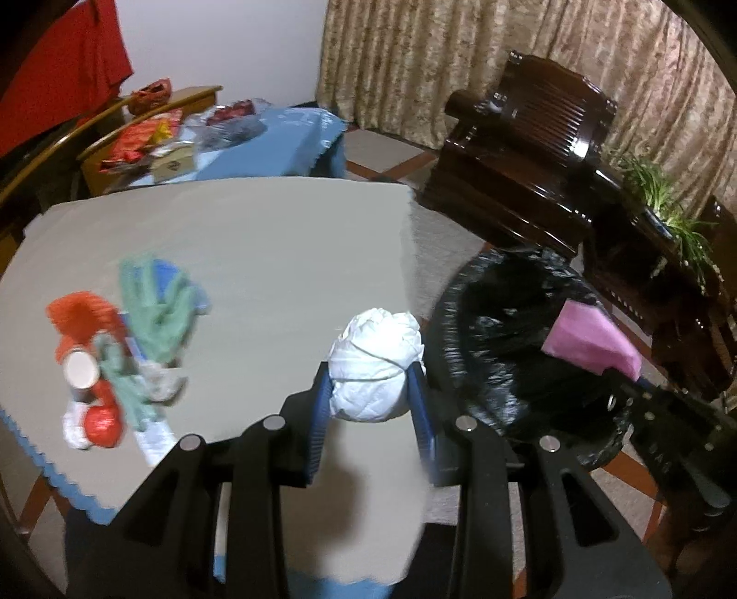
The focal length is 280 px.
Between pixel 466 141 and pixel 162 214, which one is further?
pixel 466 141

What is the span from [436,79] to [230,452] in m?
2.28

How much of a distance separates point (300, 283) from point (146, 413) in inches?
10.05

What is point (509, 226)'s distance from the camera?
1.15 metres

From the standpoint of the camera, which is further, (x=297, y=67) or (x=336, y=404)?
(x=297, y=67)

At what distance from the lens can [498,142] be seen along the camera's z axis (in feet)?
4.46

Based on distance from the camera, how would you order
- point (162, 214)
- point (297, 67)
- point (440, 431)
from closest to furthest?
point (440, 431) < point (162, 214) < point (297, 67)

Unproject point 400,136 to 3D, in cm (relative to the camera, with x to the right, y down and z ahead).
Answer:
(24.5, -135.0, 201.7)

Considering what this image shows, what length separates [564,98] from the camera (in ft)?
3.31

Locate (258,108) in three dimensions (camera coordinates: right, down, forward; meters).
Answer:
(-0.332, -0.573, 0.646)

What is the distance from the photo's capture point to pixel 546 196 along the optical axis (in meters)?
0.98

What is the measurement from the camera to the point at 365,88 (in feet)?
5.98

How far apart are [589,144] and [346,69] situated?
193.7 cm

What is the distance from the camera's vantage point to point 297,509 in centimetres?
20.6

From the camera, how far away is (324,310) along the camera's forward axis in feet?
1.13

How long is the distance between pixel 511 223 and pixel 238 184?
1115 mm

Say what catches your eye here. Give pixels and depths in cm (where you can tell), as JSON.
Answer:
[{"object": "paper cup", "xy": [82, 369]}, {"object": "grey-topped bench", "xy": [257, 240], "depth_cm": 40.6}, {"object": "crumpled white paper ball", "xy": [376, 364], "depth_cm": 11.1}, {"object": "black plastic bag", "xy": [511, 332], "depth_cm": 45.3}]

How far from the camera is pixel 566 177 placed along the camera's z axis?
4.039 feet
